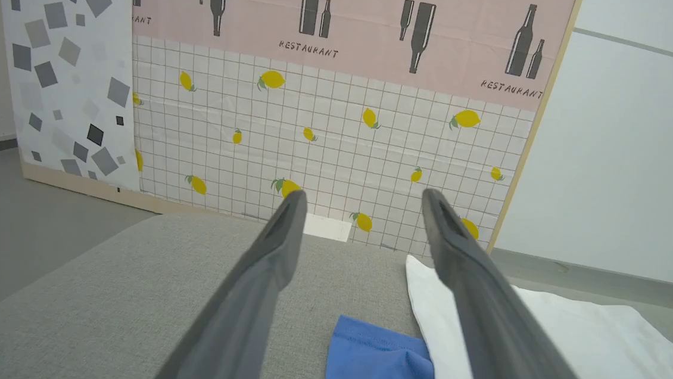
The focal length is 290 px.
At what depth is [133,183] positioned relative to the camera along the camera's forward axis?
1.135m

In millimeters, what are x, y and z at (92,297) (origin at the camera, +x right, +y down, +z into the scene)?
(-259, 115, 317)

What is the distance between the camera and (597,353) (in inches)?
12.61

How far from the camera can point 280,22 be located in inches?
33.19

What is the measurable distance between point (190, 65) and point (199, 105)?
0.127 meters

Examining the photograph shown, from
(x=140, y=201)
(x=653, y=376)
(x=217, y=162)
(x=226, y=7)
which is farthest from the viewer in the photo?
(x=140, y=201)

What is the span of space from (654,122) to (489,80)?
0.682 meters

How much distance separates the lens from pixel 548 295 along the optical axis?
416mm

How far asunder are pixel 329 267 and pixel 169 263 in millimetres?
209

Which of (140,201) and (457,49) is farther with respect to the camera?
(140,201)

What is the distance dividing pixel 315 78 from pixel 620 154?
1.103 metres

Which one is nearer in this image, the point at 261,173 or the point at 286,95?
the point at 286,95

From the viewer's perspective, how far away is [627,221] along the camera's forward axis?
1034 mm

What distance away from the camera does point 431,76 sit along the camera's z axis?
822mm

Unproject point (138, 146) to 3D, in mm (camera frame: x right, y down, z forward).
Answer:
(-713, -155, 1072)

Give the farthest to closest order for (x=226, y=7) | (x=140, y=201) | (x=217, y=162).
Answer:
(x=140, y=201) → (x=217, y=162) → (x=226, y=7)

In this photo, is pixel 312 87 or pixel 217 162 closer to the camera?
pixel 312 87

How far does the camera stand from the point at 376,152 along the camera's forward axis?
925 millimetres

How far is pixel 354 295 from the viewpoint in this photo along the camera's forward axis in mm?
373

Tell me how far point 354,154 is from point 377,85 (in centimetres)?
22.1

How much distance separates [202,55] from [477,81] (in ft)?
2.750

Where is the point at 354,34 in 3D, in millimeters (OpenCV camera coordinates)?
(50, -445, 821)

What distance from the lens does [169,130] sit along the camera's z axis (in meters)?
1.029
